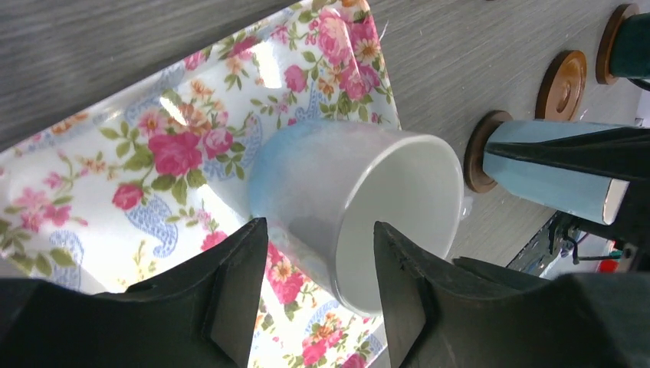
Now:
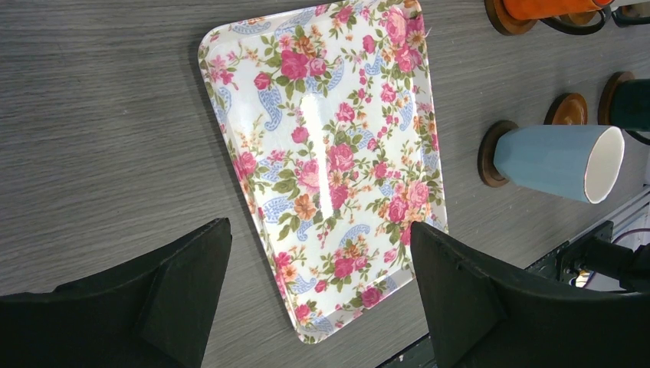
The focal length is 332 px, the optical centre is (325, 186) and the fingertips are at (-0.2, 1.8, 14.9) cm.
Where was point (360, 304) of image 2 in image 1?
out of view
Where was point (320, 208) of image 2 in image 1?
[268, 311]
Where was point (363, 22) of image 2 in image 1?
[280, 48]
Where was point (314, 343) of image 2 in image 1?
out of view
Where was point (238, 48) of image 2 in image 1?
[62, 165]
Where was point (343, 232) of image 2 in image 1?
[307, 320]
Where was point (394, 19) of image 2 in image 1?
[330, 27]
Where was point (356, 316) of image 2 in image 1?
out of view
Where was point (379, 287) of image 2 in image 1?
[362, 352]
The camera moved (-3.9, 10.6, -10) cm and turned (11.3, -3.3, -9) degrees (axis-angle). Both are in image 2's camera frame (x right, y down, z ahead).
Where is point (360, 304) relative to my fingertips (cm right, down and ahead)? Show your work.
Same point in image 1: out of view, so can't triangulate
Depth ≈ 35.9 cm
Right of the camera = (x − centre x) × depth / focal length = (360 − 325) × 35.9 / 332 = 3.8 cm
Down from the camera = (y − centre y) × depth / focal length = (304 − 186) × 35.9 / 332 = 12.8 cm
From the fingertips = (right, down, depth) − fingertips = (3.8, 12.8, 35.9) − (-0.2, 1.8, 14.9) = (4.0, 11.0, 21.0) cm
Is that point where the fingertips would close? no
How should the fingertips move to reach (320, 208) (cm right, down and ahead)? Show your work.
Same point in image 1: (268, 311)
Lens distortion: small
Without the rotation = (268, 311) rotated by (-11.3, 3.3, 9) degrees = (257, 380)
Parallax in y = 380 − 208 = 172 px
Pixels from centre = 380 − 186 = 194 px
Depth = (focal length × move down − pixels from centre × move ahead) / parallax = (332 × 10.6 − 194 × (-10)) / 172 = (3519.2 − (-1940)) / 172 = 5459.2 / 172 = 31.7 cm
Right of the camera = (x − centre x) × depth / focal length = (320 − 325) × 31.7 / 332 = -0.5 cm
Down from the camera = (y − centre y) × depth / focal length = (208 − 186) × 31.7 / 332 = 2.1 cm
From the fingertips = (right, down, depth) − fingertips = (-0.5, 2.1, 31.7) − (-0.2, 1.8, 14.9) = (-0.3, 0.3, 16.8) cm
Is that point where the fingertips would close? no
